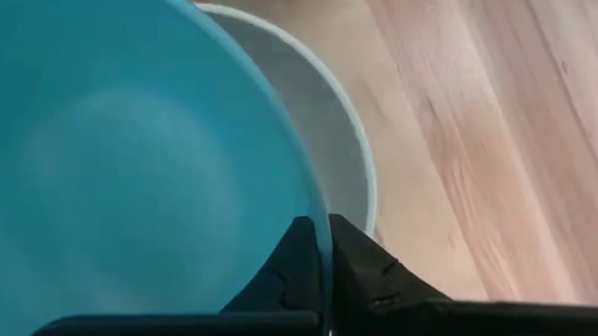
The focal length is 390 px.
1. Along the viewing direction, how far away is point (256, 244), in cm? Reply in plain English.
Point (256, 244) appears at a camera distance of 12 centimeters.
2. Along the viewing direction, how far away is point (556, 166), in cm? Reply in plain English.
Point (556, 166) appears at a camera distance of 22 centimeters.
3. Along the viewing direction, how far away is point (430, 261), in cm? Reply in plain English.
Point (430, 261) appears at a camera distance of 23 centimeters.
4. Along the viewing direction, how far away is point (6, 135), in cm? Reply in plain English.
Point (6, 135) appears at a camera distance of 12 centimeters.
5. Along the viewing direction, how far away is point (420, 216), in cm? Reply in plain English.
Point (420, 216) appears at a camera distance of 23 centimeters.
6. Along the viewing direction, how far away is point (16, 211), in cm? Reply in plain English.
Point (16, 211) appears at a camera distance of 12 centimeters.
